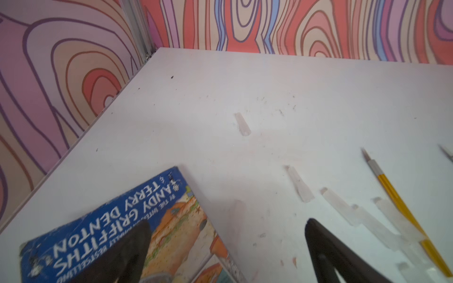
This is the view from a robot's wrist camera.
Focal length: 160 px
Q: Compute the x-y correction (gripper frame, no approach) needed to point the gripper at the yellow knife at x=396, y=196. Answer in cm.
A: The alignment correction needed for the yellow knife at x=396, y=196 in the gripper frame is 19.9 centimetres right and 5.2 centimetres down.
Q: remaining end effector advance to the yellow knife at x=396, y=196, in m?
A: Close to 0.075 metres.
